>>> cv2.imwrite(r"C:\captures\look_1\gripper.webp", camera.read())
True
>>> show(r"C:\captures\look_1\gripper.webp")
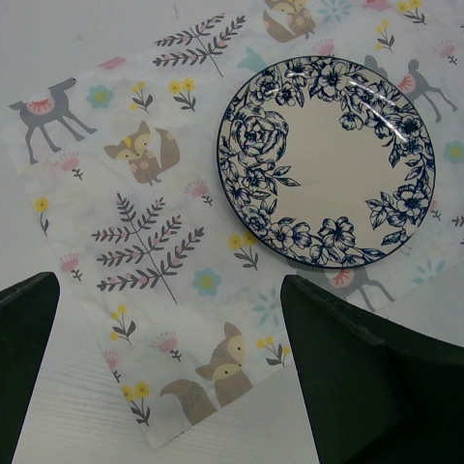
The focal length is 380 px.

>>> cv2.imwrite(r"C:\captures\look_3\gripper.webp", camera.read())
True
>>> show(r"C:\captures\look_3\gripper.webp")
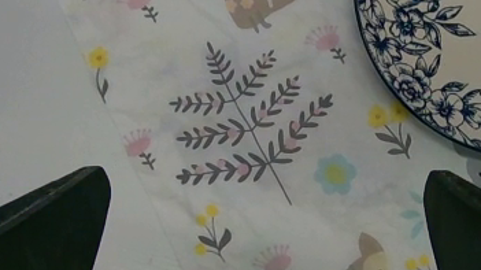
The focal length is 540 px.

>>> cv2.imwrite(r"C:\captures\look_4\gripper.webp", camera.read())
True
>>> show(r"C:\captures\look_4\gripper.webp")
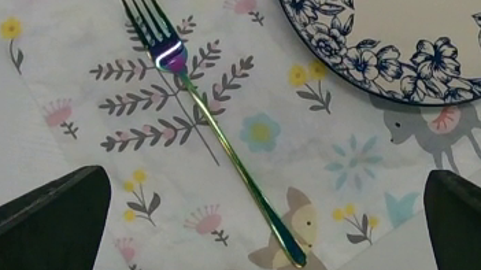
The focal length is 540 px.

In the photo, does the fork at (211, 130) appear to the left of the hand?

Yes.

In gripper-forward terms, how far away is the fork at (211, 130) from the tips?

Approx. 5.2 inches.

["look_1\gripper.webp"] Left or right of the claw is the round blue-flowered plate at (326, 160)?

Right.

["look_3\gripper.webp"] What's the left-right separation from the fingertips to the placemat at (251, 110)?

Left 0.7 inches.

